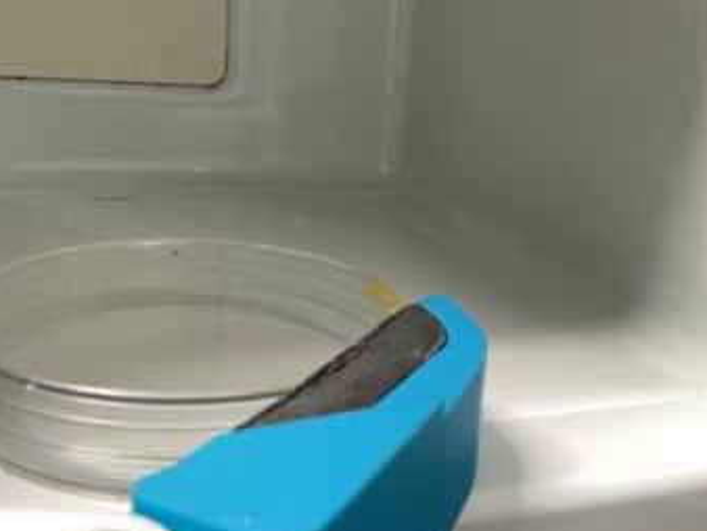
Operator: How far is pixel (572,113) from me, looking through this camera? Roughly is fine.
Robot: Roughly 28 centimetres
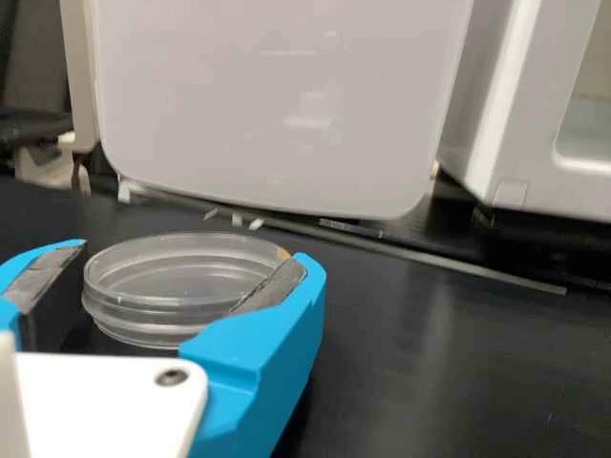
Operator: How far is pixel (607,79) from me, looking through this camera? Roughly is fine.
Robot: Roughly 50 centimetres
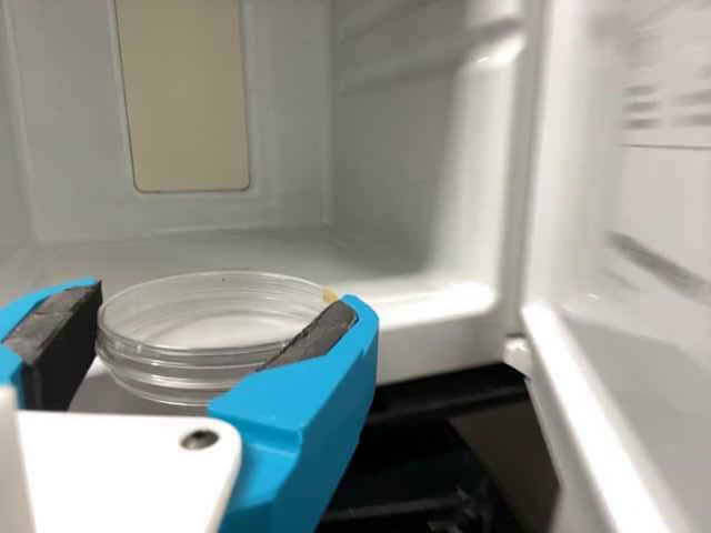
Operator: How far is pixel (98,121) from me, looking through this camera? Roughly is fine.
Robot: Roughly 43 centimetres
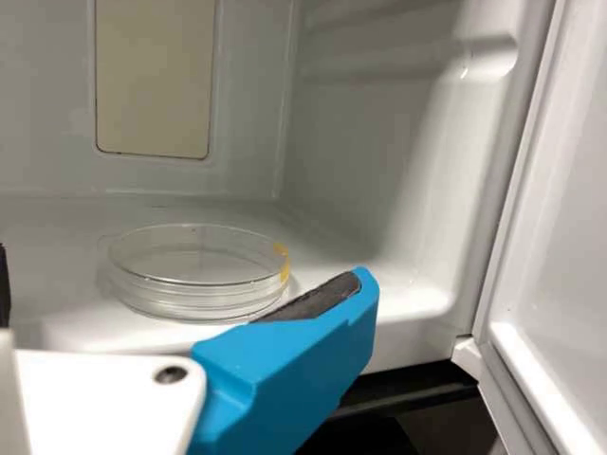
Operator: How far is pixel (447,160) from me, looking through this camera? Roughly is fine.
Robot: Roughly 24 centimetres
